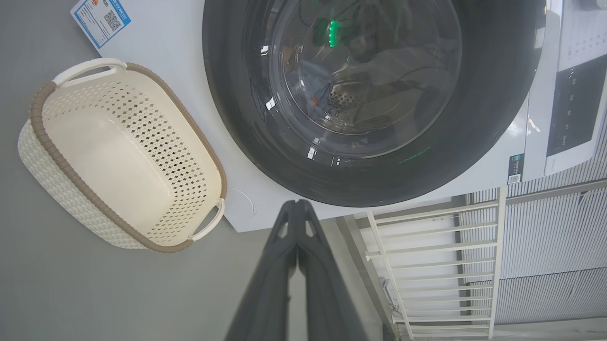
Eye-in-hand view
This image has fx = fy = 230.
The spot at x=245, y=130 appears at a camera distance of 40 centimeters.
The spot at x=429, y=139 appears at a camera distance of 37 centimeters.
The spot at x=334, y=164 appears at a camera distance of 43 centimeters.
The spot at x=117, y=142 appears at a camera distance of 43 centimeters.
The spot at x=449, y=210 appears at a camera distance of 140 centimeters.
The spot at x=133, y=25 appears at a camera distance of 37 centimeters.
